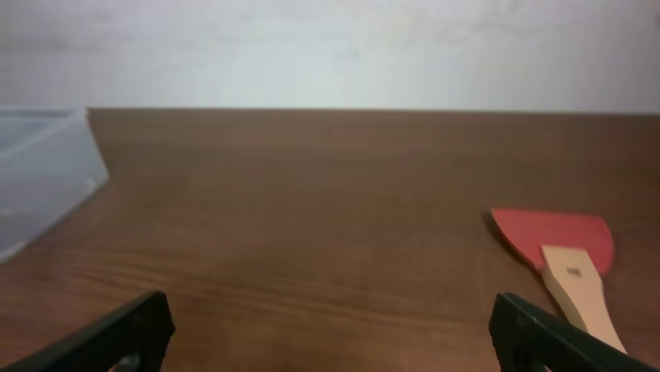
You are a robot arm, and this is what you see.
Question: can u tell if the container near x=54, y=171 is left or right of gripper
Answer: left

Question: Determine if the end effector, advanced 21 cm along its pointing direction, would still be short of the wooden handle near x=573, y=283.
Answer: No.

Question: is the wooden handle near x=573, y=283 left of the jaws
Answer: No.

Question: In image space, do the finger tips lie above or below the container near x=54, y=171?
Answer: Below.

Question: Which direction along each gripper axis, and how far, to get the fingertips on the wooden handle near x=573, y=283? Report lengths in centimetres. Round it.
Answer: right by 19; down by 10; forward by 13

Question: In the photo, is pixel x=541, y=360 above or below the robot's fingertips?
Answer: Below.

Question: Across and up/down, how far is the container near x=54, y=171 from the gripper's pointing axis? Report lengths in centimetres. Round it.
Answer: left by 30; down by 7

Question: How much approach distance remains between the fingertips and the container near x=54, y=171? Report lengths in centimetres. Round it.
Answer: 27

